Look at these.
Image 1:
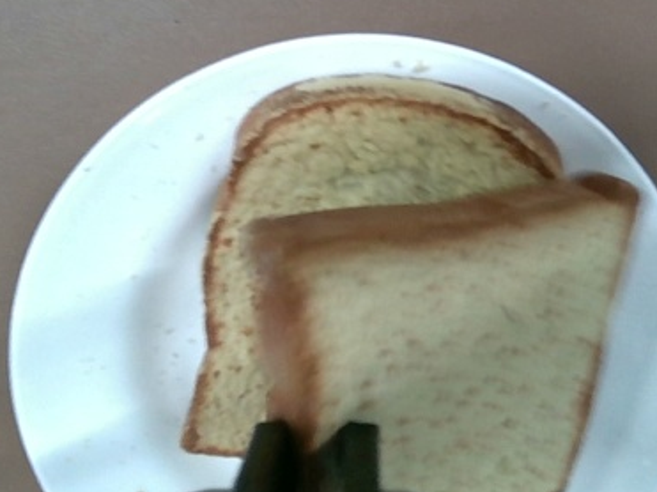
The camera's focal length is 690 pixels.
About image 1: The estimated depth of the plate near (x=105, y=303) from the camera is 0.23 m.
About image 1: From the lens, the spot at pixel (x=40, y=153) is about 0.24 m away.
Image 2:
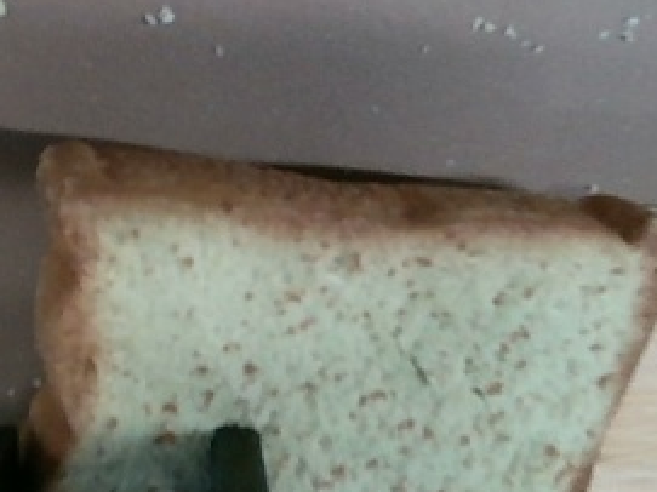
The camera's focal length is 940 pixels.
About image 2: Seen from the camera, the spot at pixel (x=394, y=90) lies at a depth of 0.18 m.
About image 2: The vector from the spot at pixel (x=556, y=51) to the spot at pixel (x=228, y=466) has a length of 0.10 m.
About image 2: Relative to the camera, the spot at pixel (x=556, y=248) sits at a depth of 0.17 m.
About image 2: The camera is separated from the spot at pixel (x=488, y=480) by 0.18 m.
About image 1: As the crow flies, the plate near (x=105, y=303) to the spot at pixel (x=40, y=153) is 0.06 m.
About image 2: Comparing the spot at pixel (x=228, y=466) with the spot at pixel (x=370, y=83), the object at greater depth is the spot at pixel (x=370, y=83).
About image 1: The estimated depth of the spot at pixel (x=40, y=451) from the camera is 0.23 m.
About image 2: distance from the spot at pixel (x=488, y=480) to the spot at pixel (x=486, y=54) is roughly 0.08 m
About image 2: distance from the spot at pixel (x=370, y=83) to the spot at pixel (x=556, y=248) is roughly 0.04 m
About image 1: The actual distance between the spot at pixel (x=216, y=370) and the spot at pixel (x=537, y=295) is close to 0.11 m.
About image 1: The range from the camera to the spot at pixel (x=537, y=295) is 0.17 m.
